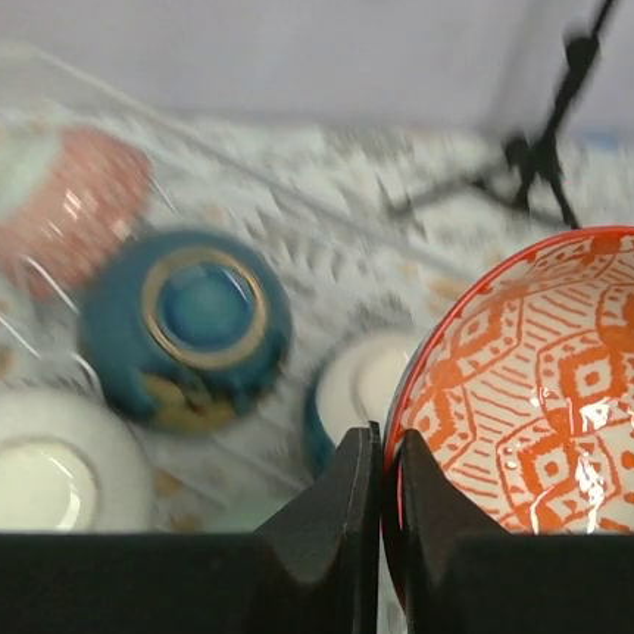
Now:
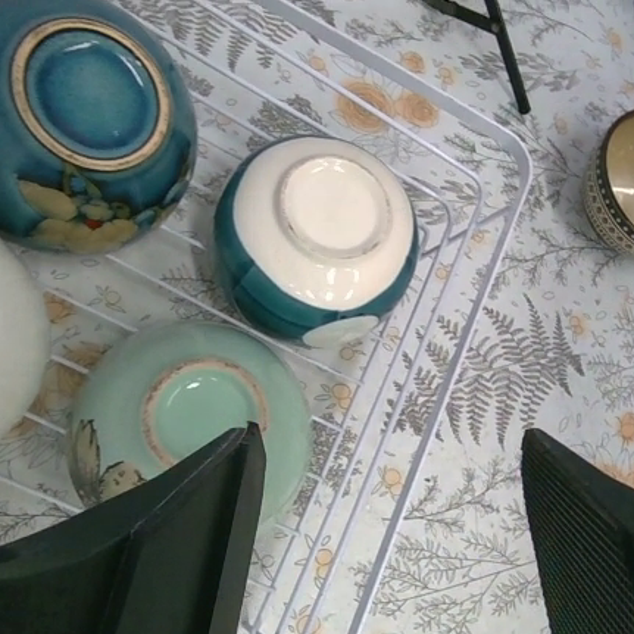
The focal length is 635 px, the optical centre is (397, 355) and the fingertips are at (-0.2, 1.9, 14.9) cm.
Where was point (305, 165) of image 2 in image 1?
[382, 354]
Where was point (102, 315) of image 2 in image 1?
[204, 490]
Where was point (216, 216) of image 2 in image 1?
[306, 400]
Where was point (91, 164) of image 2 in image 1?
[198, 360]
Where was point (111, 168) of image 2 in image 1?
[213, 363]
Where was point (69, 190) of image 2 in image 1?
[180, 382]
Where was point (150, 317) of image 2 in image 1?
[245, 492]
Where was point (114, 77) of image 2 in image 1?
[223, 292]
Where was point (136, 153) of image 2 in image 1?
[234, 350]
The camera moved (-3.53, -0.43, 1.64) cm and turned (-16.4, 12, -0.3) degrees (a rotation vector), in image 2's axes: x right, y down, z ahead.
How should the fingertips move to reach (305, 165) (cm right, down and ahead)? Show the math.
Same point in image 1: (382, 354)
Lens distortion: small
With the camera's turn undone = (382, 354) rotated by (16.4, -12, 0.3) degrees = (242, 163)
Shift in x = 242 − 305 = -63 px
Pixels from centre = 242 − 397 = -155 px
Depth = (focal length × move right − pixels from centre × move ahead) ÷ shift = (635 × (-3.53) − (-155) × 1.64) ÷ (-63) = (-2241.55 − (-254.2)) ÷ (-63) = -1987.35 ÷ (-63) = 31.5 cm
Right of the camera = (x − centre x) × depth ÷ focal length = (305 − 397) × 31.5 ÷ 635 = -4.6 cm
Down from the camera = (y − centre y) × depth ÷ focal length = (165 − 355) × 31.5 ÷ 635 = -9.4 cm
From the fingertips = (right, down, depth) − fingertips = (-4.6, -9.4, 31.5) − (-0.2, 1.9, 14.9) = (-4.4, -11.3, 16.6) cm
Is that point where the fingertips would close? no
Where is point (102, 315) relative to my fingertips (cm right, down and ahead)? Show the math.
Same point in image 1: (204, 490)
Lens distortion: small
With the camera's turn undone = (204, 490) rotated by (16.4, -12, 0.3) degrees = (51, 308)
Shift in x = 51 − 102 = -51 px
Pixels from centre = 51 − 397 = -346 px
Depth = (focal length × move right − pixels from centre × move ahead) ÷ shift = (635 × (-3.53) − (-346) × 1.64) ÷ (-51) = (-2241.55 − (-567.44)) ÷ (-51) = -1674.11 ÷ (-51) = 32.8 cm
Right of the camera = (x − centre x) × depth ÷ focal length = (102 − 397) × 32.8 ÷ 635 = -15.2 cm
Down from the camera = (y − centre y) × depth ÷ focal length = (315 − 355) × 32.8 ÷ 635 = -2.1 cm
From the fingertips = (right, down, depth) − fingertips = (-15.2, -2.1, 32.8) − (-0.2, 1.9, 14.9) = (-15.0, -4.0, 17.9) cm
Is that point where the fingertips would close? no
